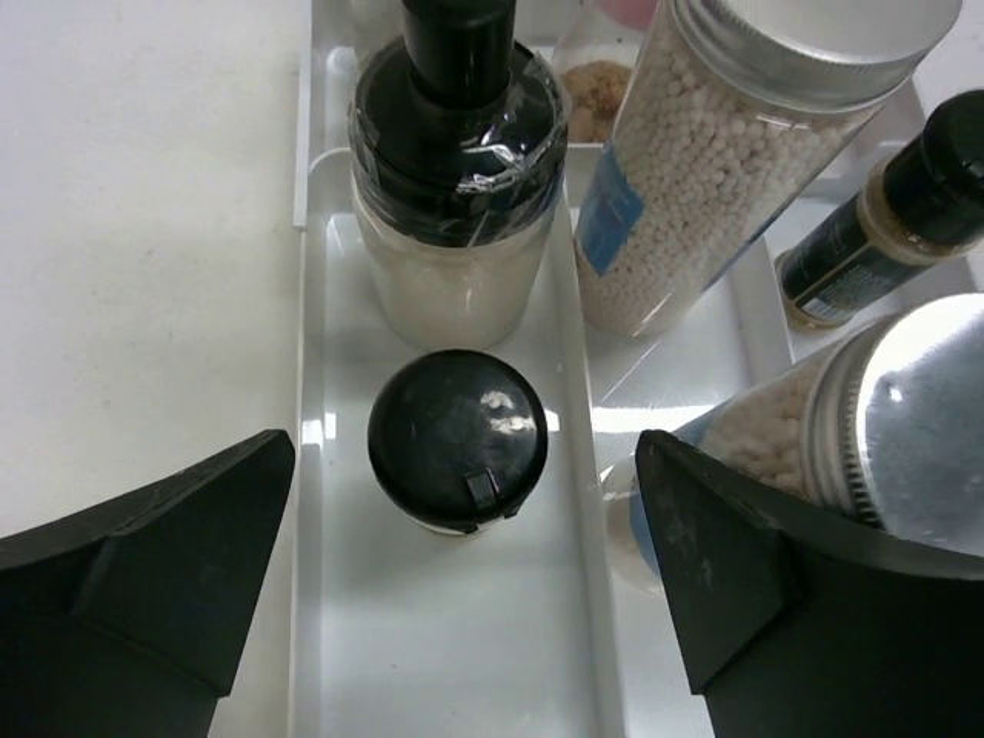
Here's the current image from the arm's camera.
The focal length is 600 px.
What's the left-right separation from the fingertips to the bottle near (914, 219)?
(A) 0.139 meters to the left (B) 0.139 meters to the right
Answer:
B
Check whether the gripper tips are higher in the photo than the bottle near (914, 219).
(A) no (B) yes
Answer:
A
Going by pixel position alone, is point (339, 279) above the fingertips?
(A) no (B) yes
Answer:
B
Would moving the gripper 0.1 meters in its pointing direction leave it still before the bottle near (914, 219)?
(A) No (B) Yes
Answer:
A
